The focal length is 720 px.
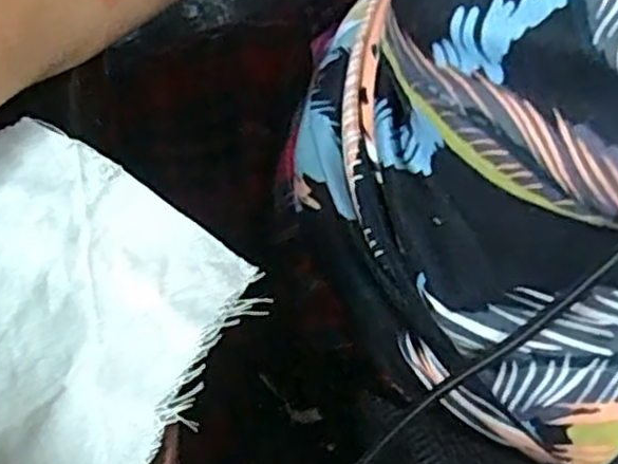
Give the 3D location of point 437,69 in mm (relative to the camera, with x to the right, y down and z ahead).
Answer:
(42, -55, 260)

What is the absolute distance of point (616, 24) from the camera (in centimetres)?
20.9

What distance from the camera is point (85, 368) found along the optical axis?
259 mm

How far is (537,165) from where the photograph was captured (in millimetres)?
245

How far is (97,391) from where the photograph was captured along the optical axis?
0.249m

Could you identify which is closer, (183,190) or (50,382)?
(50,382)

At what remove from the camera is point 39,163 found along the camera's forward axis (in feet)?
0.916

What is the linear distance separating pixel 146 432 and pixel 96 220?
8.8 cm

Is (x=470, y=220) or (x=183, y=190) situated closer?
(x=470, y=220)

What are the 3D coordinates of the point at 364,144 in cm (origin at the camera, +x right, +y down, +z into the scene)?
(2.5, -4.2, 36.5)

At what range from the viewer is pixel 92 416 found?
245 mm

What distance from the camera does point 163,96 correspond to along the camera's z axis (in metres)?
0.532

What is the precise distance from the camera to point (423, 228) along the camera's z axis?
1.059 feet

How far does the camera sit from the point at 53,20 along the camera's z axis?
273 millimetres

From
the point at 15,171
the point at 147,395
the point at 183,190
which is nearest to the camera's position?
the point at 147,395

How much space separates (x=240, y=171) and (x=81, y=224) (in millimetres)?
239

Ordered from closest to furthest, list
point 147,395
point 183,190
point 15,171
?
point 147,395, point 15,171, point 183,190

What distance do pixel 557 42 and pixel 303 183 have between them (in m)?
0.179

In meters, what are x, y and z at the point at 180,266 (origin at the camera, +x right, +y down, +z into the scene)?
(-0.050, 0.014, 0.273)

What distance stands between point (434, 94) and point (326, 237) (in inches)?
4.53

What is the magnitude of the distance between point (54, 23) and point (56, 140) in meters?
0.045

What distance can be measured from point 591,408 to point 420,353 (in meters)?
0.091
